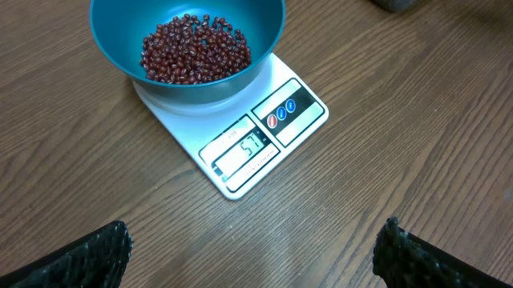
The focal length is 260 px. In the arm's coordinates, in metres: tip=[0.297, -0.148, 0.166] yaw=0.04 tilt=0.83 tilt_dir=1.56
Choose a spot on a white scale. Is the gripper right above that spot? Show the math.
White scale: pixel (237, 133)
Spot straight below the gripper: (246, 243)
Gap right in the picture ≈ -0.012 m
Gap up in the picture ≈ 0.109 m
Picture right, in the arm's axes = (cos(yaw), sin(yaw)) = (cos(0.04), sin(0.04)) = (0.999, 0.040)
Picture up, in the arm's axes = (-sin(yaw), cos(yaw)) = (-0.040, 0.999)
Move = gap right × picture right + gap up × picture up = -0.012 × (0.999, 0.040) + 0.109 × (-0.040, 0.999) = (-0.016, 0.108) m
Goal = tip + move = (0.297, -0.148) + (-0.016, 0.108) = (0.281, -0.040) m
Distance to move = √((-0.016)² + 0.108²) = 0.109 m
Lined up (within 0.02 m)? 0.109 ≥ 0.02, so no
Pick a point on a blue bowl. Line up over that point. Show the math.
Blue bowl: pixel (125, 19)
Spot straight below the gripper: (246, 243)
Gap right in the picture ≈ -0.127 m
Gap up in the picture ≈ 0.206 m
Picture right, in the arm's axes = (cos(yaw), sin(yaw)) = (cos(0.04), sin(0.04)) = (0.999, 0.040)
Picture up, in the arm's axes = (-sin(yaw), cos(yaw)) = (-0.040, 0.999)
Move = gap right × picture right + gap up × picture up = -0.127 × (0.999, 0.040) + 0.206 × (-0.040, 0.999) = (-0.135, 0.201) m
Goal = tip + move = (0.297, -0.148) + (-0.135, 0.201) = (0.162, 0.053) m
Distance to move = √((-0.135)² + 0.201²) = 0.242 m
Lined up to begin with (within 0.02 m)? 0.242 ≥ 0.02, so no
